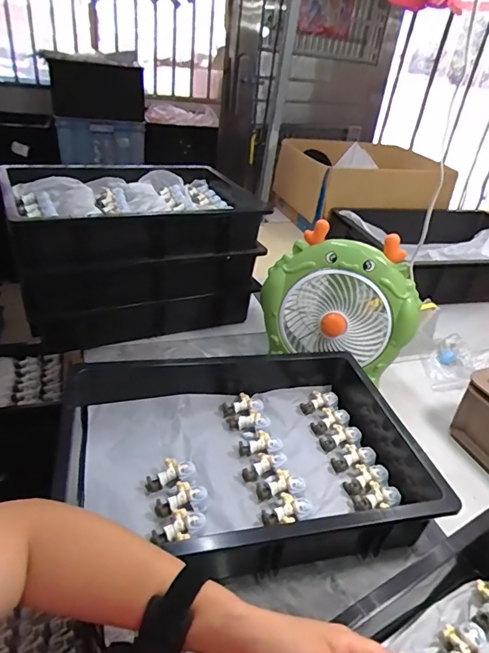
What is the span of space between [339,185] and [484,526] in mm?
1323

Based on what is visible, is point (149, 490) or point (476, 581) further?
point (149, 490)

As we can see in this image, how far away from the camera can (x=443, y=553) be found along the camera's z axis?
45.4 cm

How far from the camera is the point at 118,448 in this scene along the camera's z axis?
65.5 cm

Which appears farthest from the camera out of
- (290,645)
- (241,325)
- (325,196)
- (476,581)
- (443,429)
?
(325,196)

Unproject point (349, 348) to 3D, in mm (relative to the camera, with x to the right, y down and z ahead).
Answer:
(182, 38, 773)

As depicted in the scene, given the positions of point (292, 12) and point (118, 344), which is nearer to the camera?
point (118, 344)

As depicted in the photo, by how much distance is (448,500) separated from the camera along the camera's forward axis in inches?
19.97

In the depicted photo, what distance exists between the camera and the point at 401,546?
0.549m

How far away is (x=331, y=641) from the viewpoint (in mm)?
323

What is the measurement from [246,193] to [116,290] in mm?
460

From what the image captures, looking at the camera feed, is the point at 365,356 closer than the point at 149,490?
No

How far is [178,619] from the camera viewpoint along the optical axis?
33.5 cm

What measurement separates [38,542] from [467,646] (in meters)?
0.421

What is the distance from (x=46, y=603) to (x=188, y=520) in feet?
0.665

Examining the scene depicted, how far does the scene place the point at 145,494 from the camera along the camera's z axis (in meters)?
0.584

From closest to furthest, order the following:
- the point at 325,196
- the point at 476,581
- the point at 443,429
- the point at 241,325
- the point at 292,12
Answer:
the point at 476,581, the point at 443,429, the point at 241,325, the point at 325,196, the point at 292,12

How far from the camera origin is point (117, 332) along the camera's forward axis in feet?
2.990

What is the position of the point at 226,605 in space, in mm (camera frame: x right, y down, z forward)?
(-13, 209, 335)

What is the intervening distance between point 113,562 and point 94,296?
56.7 centimetres

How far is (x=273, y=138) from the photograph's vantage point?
206.5 cm

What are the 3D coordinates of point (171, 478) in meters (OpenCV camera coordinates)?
(-0.096, 0.201, 0.593)

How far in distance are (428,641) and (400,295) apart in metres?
0.457
